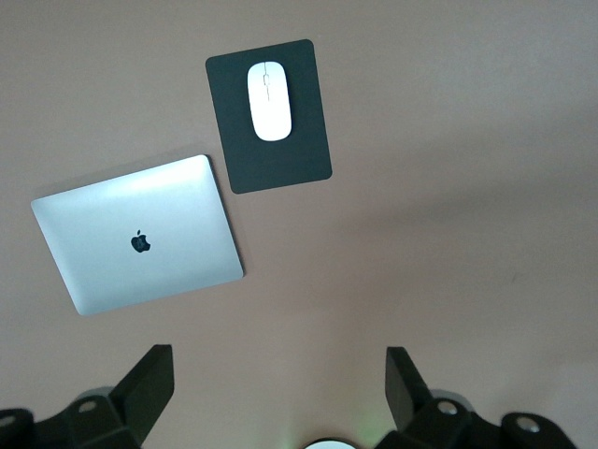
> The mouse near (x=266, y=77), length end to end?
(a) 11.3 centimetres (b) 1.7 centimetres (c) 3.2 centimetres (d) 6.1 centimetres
a
